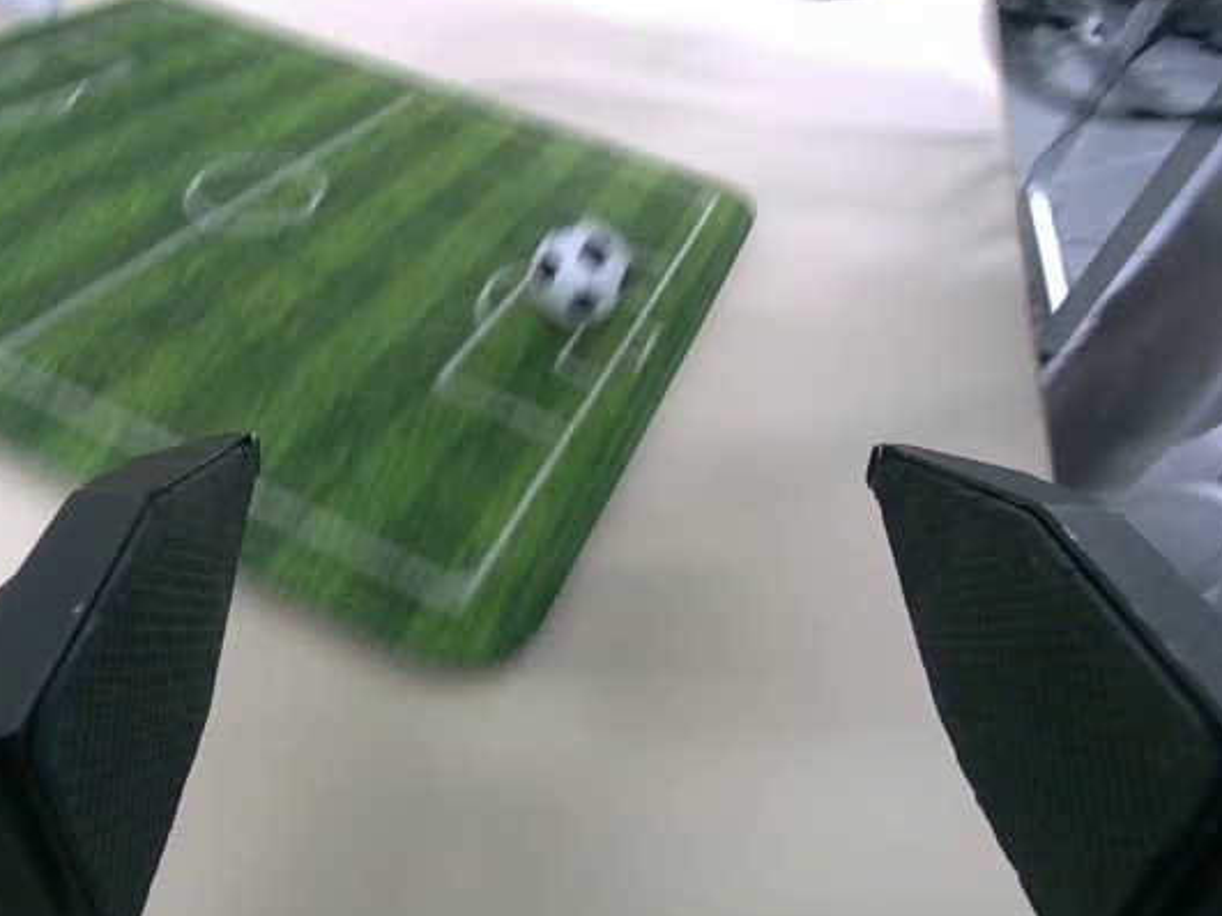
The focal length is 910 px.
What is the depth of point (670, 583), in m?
0.162
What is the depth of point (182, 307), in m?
0.196
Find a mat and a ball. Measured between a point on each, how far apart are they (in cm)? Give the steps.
Mat: at (109, 295), depth ≈ 19.5 cm
Ball: at (578, 272), depth ≈ 22.0 cm
Difference across the image ≈ 10.4 cm
Depth difference = 22.0 - 19.5 = 2.5 cm
Straight-line distance = sqrt(difference across the image^2 + depth difference^2) = sqrt(10.4^2 + 2.5^2) = 10.7 cm
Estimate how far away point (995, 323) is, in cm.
25.4
